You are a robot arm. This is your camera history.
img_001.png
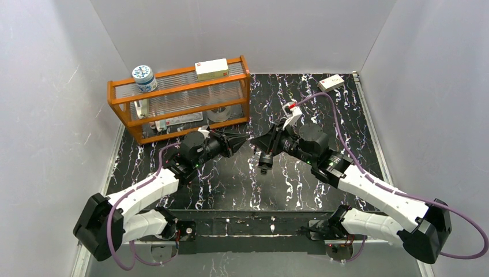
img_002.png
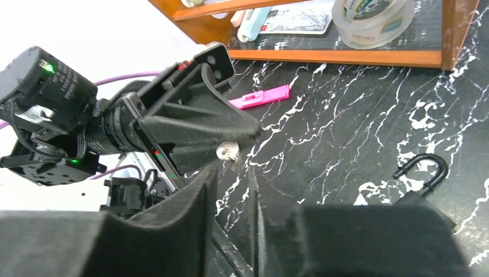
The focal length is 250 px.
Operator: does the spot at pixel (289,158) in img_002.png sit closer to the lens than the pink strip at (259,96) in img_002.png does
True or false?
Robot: true
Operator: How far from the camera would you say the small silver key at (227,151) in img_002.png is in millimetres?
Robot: 169
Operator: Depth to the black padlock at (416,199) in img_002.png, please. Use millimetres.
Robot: 289
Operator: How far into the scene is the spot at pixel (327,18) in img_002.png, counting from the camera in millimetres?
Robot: 458
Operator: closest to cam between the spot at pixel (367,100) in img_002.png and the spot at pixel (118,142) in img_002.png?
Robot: spot at pixel (118,142) in img_002.png
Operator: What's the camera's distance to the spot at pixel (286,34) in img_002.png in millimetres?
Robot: 523
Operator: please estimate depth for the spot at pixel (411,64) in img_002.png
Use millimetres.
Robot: 343
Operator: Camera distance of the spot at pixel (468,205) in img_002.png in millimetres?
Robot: 273
